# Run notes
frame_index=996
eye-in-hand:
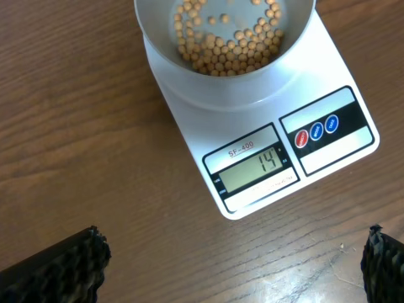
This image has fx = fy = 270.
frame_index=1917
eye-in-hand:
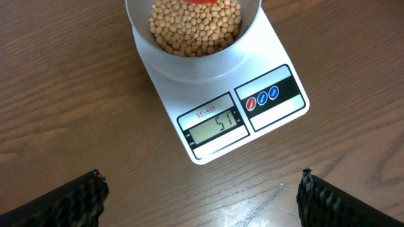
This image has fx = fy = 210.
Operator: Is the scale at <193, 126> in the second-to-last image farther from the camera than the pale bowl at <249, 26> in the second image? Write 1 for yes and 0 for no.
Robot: 1
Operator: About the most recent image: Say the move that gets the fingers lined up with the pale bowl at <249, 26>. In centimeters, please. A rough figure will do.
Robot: right by 4 cm / up by 6 cm
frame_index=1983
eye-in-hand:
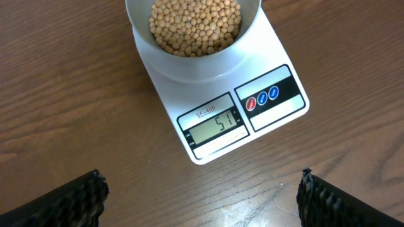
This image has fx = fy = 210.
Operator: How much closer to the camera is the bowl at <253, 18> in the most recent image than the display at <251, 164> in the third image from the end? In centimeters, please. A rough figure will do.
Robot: 5 cm
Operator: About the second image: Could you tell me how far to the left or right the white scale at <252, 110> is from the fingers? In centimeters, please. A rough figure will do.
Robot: right by 6 cm
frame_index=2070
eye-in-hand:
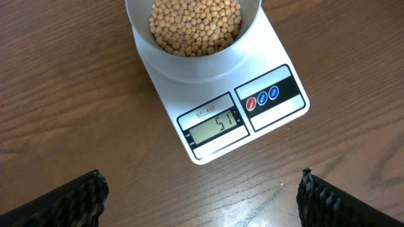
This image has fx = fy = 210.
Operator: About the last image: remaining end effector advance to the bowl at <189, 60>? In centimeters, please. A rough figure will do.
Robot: 12 cm
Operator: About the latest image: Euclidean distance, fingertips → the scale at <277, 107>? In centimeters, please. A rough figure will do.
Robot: 17 cm
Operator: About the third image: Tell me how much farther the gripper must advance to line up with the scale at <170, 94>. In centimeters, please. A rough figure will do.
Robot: 15 cm
